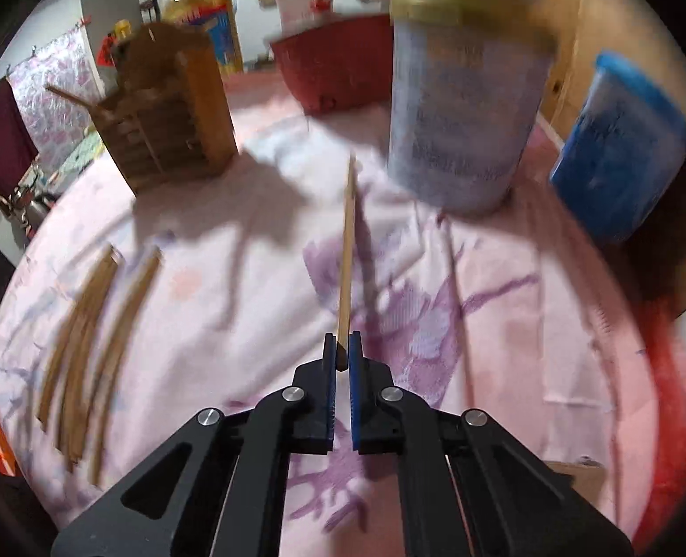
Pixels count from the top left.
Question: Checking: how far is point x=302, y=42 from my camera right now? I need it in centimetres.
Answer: It's 20.5cm away.

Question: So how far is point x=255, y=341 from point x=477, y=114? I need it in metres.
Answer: 0.199m or so.

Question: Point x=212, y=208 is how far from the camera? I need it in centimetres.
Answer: Around 22.2cm.

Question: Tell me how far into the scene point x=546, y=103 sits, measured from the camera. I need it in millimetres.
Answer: Estimated at 355mm.

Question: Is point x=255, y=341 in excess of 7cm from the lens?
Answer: Yep.

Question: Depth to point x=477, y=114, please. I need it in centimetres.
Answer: 13.2cm.

